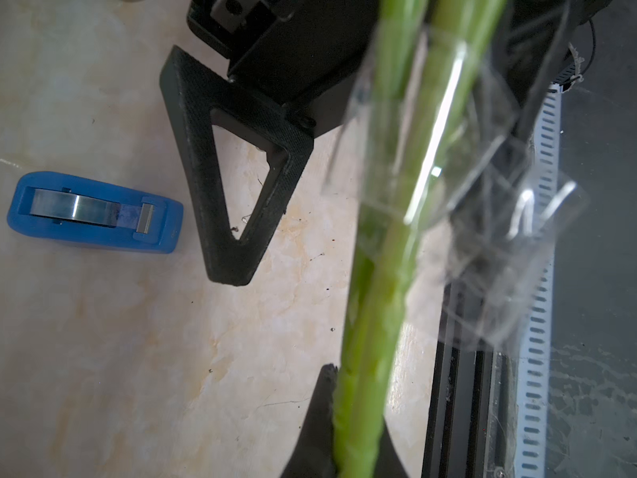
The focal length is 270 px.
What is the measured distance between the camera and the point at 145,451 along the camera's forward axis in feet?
0.875

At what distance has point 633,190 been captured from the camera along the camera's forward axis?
32.1 centimetres

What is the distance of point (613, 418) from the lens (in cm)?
28.4

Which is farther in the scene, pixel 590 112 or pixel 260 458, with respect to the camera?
pixel 590 112

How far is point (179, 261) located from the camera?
28.9cm

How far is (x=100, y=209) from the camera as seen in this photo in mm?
248

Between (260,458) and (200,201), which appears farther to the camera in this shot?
(260,458)

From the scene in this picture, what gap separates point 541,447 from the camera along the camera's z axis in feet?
0.912

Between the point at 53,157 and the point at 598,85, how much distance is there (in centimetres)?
68.2

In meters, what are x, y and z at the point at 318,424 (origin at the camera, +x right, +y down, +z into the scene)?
(0.000, 0.043, 0.068)

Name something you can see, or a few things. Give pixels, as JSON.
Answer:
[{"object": "stems", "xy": [371, 315]}]

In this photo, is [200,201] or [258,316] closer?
[200,201]

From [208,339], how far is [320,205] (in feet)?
0.568

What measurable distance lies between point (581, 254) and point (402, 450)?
30.4cm

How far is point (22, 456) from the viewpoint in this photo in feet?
0.864

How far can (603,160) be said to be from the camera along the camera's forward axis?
32.4 centimetres

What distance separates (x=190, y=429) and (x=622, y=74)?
2.253 feet

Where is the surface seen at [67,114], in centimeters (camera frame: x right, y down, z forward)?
(-26.7, -12.5, 30.4)
